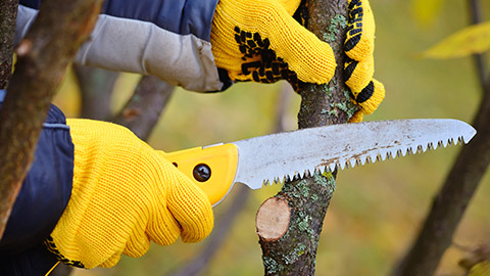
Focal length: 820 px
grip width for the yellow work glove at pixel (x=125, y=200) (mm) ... 105
